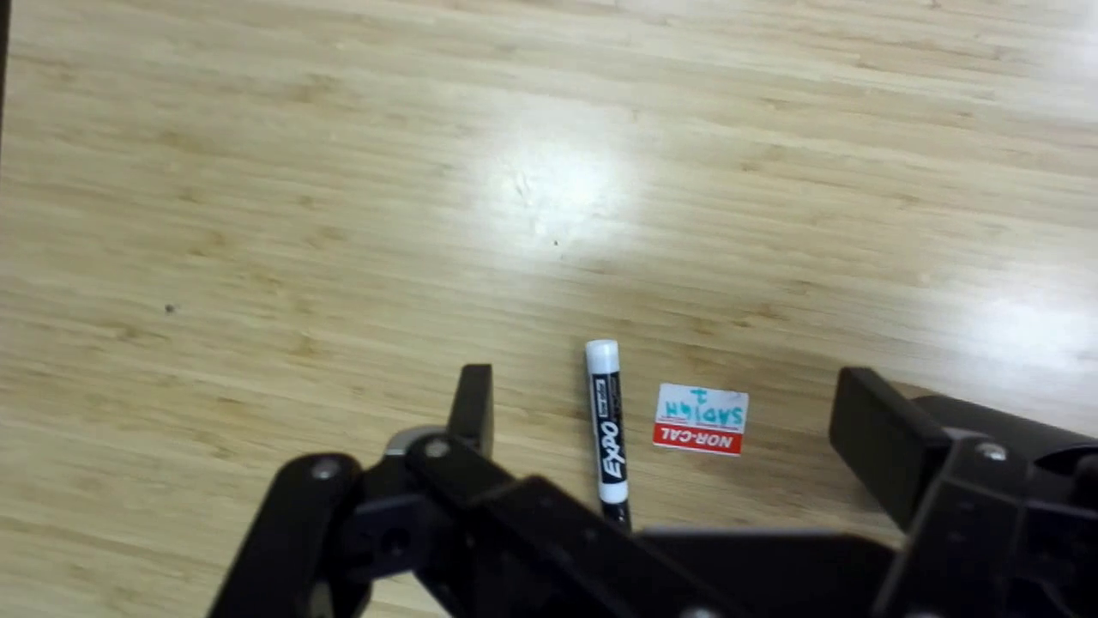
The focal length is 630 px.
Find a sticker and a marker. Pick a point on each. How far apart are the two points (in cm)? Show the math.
Sticker: at (699, 413), depth: about 36.4 cm
Marker: at (604, 366), depth: about 34.5 cm
Gap in the image plane: about 6.4 cm
Depth gap = 36.4 - 34.5 = 1.9 cm
Distance = sqrt(gap in the image plane^2 + depth gap^2) = sqrt(6.4^2 + 1.9^2) = 6.7 cm
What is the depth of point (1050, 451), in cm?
26.3
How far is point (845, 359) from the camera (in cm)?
35.3
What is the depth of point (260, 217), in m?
0.376
